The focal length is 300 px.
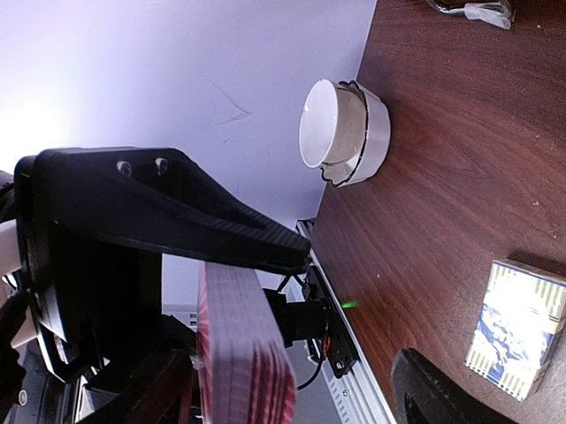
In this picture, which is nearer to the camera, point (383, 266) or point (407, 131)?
point (407, 131)

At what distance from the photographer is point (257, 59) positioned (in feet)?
1.40

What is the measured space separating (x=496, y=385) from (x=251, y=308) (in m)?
0.22

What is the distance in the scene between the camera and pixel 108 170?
77mm

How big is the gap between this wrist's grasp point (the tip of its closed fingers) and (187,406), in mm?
37

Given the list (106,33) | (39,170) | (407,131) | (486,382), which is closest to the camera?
(39,170)

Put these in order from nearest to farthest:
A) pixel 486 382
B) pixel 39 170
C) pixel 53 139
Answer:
pixel 39 170, pixel 486 382, pixel 53 139

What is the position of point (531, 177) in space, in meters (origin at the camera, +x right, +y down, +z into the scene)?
(0.181, -0.024, 0.170)

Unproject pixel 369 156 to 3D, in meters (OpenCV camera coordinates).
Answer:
(0.095, -0.062, 0.335)

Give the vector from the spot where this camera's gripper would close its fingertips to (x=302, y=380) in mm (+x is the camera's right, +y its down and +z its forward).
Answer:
(28, 292, 452)

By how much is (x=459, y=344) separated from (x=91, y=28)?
2.014 feet

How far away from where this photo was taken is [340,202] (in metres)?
0.46

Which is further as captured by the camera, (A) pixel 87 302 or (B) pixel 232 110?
(B) pixel 232 110

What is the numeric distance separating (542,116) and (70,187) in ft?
0.89

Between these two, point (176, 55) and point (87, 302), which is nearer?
point (87, 302)

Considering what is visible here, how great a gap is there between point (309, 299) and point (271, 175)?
0.770 ft

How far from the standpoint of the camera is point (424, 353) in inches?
10.32

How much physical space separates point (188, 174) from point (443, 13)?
0.31 meters

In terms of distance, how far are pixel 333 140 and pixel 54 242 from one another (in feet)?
0.97

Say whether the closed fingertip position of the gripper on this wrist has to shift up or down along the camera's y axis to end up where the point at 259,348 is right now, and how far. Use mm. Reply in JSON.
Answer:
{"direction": "up", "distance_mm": 30}

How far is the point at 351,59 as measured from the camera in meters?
0.45

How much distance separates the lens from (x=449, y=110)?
0.25 meters

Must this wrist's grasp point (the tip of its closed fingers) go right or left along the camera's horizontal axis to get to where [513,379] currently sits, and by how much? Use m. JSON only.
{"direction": "right", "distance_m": 0.158}

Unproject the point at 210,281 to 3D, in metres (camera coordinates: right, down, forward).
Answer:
(-0.018, 0.017, 0.069)

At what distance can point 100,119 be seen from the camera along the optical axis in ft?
1.37

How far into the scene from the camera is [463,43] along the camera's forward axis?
223 mm

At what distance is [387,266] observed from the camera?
0.34m
